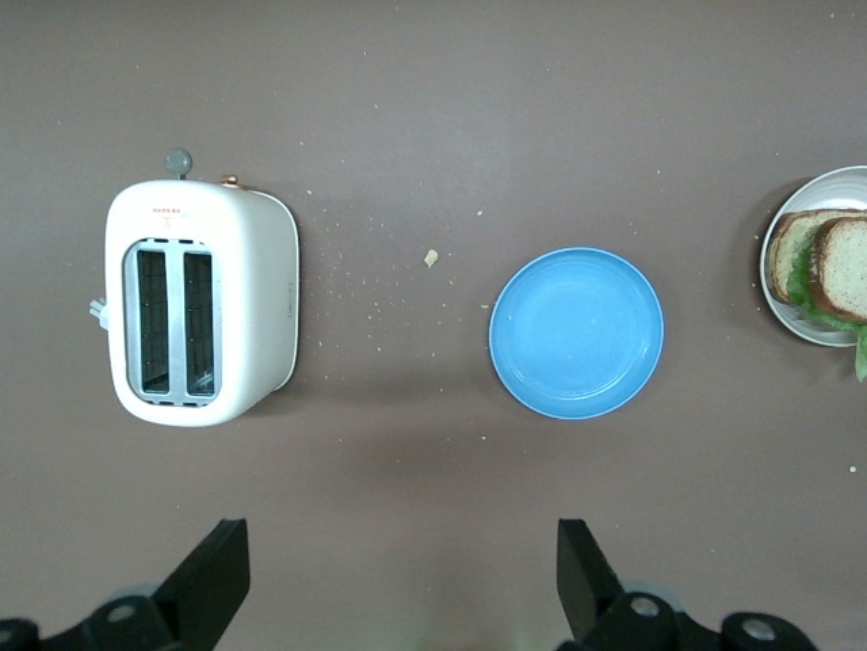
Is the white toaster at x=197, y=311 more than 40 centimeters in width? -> No.
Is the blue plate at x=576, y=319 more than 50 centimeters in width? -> No.
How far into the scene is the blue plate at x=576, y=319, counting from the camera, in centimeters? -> About 61.3 centimeters.
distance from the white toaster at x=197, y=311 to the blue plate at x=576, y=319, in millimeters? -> About 405 millimeters.
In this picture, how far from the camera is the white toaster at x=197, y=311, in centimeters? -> About 48.2 centimeters.
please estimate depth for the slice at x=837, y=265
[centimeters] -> About 52.3 centimeters.
